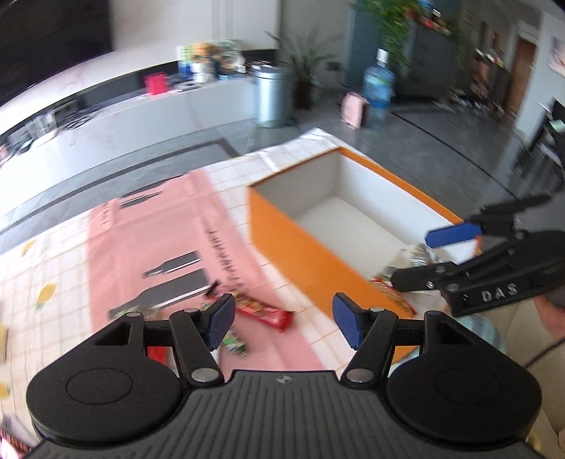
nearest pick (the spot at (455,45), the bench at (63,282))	bench at (63,282)
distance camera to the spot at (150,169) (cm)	131.1
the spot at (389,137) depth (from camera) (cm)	169.6
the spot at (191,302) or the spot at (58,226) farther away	spot at (58,226)
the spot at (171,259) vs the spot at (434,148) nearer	spot at (171,259)
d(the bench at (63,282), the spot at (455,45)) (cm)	385.5
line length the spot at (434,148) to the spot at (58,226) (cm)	215.1
